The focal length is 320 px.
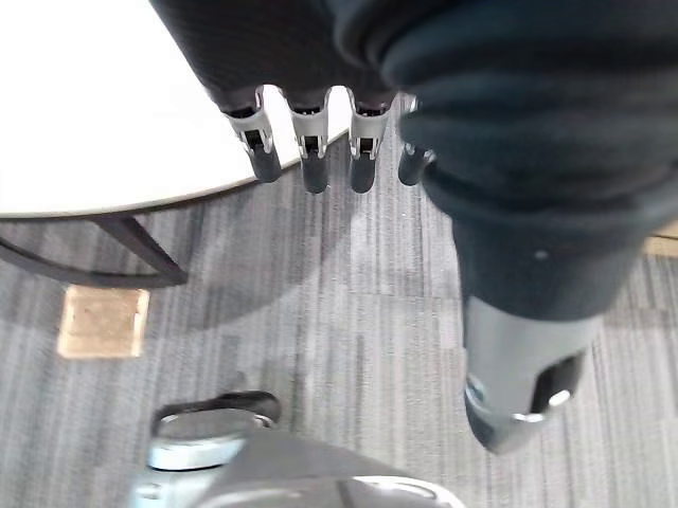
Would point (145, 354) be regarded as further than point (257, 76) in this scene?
Yes

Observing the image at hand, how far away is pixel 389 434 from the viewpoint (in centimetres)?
63.8

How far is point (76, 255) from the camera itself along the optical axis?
0.59 metres

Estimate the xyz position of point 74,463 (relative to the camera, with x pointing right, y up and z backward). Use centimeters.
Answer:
(-46.1, -33.6, -53.6)

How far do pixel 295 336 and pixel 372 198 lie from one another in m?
0.35

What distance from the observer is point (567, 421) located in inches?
28.28

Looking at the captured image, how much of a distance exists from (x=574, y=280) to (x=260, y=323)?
617 millimetres

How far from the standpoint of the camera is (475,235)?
0.06m

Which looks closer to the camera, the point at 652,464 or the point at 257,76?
the point at 257,76

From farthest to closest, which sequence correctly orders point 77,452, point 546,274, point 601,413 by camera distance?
point 601,413, point 77,452, point 546,274

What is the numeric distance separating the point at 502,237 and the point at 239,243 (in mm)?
640

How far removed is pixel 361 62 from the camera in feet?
0.21

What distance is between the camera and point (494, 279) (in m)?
0.07

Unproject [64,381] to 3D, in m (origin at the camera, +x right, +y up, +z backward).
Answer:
(-0.492, -0.204, -0.554)

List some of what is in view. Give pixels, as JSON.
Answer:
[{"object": "white round table", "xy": [96, 118]}]

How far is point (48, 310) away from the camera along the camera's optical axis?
0.57m

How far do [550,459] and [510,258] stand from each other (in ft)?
2.83

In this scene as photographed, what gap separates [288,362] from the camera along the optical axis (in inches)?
24.66
